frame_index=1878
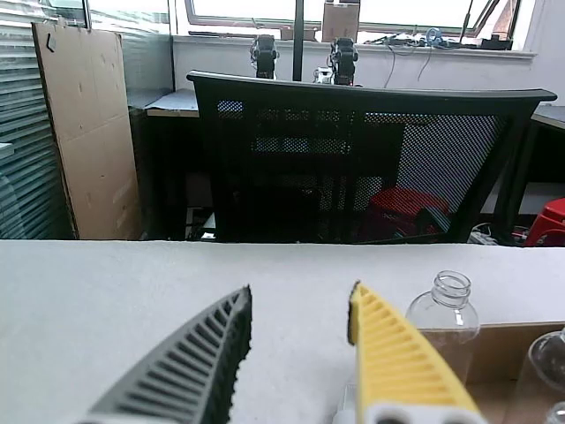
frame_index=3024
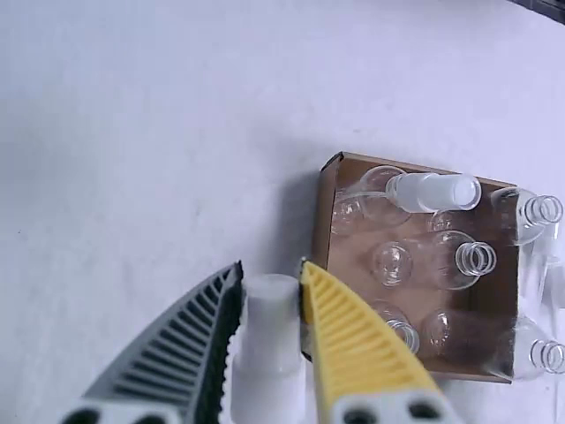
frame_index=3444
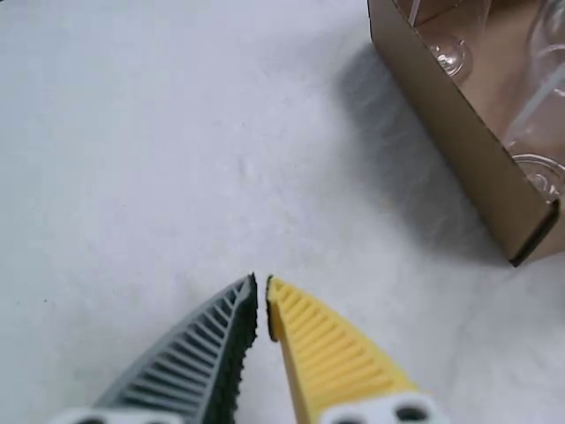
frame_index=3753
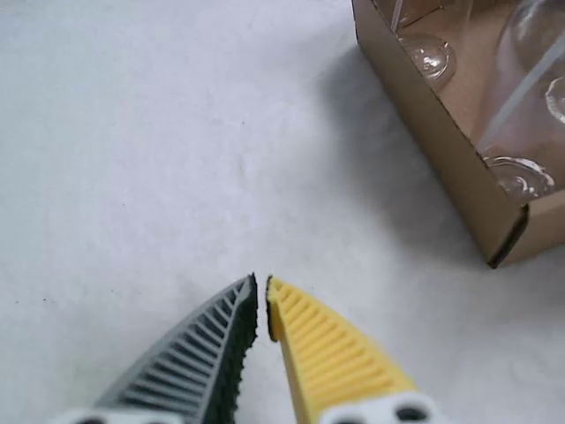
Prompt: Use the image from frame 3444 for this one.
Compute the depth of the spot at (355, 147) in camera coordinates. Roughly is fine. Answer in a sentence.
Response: The distance from the camera to the spot at (355, 147) comes out to 21 cm.

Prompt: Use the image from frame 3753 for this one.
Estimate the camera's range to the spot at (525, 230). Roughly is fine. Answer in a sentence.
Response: Along the camera's viewing axis, the spot at (525, 230) is 14 cm out.

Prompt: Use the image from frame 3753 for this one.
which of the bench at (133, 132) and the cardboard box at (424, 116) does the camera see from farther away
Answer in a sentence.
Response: In terms of distance to the camera, between the bench at (133, 132) and the cardboard box at (424, 116) the larger belongs to the bench.

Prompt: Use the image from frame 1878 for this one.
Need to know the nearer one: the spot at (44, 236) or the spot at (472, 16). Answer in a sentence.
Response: From the camera's viewpoint, the closer of the spot at (44, 236) and the spot at (472, 16) is the spot at (44, 236).

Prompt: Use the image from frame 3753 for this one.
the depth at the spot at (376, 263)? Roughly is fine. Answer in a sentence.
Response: The distance between the lens and the spot at (376, 263) is 18 cm.

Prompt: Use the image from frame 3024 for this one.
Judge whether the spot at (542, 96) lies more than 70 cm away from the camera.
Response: No

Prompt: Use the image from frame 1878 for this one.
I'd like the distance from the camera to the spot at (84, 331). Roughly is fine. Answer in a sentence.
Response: The camera sees the spot at (84, 331) at a depth of 33 cm.

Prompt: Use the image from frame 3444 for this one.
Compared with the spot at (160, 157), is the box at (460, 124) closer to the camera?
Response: Yes

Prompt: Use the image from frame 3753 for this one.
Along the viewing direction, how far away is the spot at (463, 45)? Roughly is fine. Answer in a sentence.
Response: The spot at (463, 45) is at a depth of 22 cm.

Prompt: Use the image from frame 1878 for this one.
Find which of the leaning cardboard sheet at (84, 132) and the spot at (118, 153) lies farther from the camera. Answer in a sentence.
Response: Of the two, the leaning cardboard sheet at (84, 132) and the spot at (118, 153), the farther is the spot at (118, 153).

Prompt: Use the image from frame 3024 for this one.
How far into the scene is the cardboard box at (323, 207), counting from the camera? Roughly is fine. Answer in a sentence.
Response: The estimated depth of the cardboard box at (323, 207) from the camera is 31 cm.

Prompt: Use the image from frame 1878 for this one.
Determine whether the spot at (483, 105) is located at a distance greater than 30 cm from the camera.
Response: Yes

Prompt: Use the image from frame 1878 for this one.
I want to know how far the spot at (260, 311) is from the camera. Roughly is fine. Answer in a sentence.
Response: The distance from the camera to the spot at (260, 311) is 37 cm.

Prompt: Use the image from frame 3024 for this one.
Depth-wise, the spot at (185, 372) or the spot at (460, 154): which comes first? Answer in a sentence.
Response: When the spot at (185, 372) and the spot at (460, 154) are compared by distance to the camera, the closer is the spot at (185, 372).

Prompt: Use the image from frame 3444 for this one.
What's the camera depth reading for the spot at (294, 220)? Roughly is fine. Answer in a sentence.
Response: The z-distance from the camera to the spot at (294, 220) is 20 cm.

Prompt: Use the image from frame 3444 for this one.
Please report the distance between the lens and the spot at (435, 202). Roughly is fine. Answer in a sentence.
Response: The distance between the lens and the spot at (435, 202) is 19 cm.

